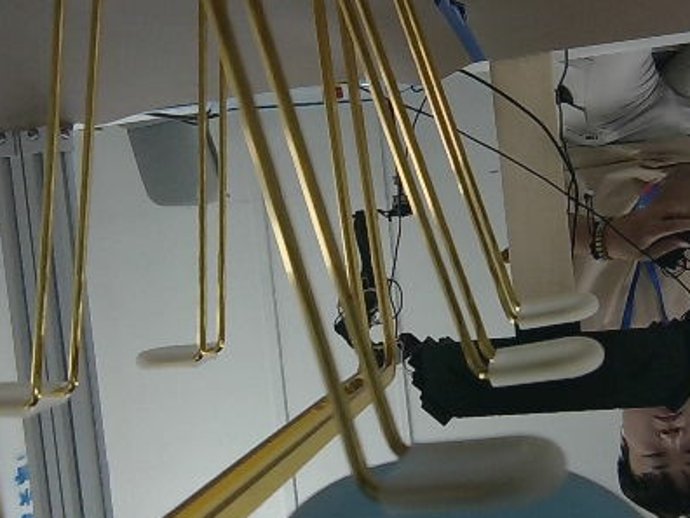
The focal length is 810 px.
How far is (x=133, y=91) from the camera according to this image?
0.629 m

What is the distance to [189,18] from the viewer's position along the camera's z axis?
432 mm

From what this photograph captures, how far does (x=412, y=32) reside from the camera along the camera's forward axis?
0.259 m

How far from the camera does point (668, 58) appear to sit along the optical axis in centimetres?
155.1

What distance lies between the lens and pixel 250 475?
0.584 ft

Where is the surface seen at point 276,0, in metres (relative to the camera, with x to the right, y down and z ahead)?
(-0.035, -0.132, 0.415)

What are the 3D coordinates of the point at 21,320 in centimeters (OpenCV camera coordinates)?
(-28.2, 5.3, 73.2)

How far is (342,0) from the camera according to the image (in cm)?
20.5

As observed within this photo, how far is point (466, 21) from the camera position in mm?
490

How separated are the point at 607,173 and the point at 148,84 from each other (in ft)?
3.839

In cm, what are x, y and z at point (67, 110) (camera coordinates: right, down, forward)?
(-23.0, -12.3, 68.6)

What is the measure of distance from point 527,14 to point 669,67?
1196mm

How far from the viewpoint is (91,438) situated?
2.469 ft

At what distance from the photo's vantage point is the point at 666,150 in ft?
5.086
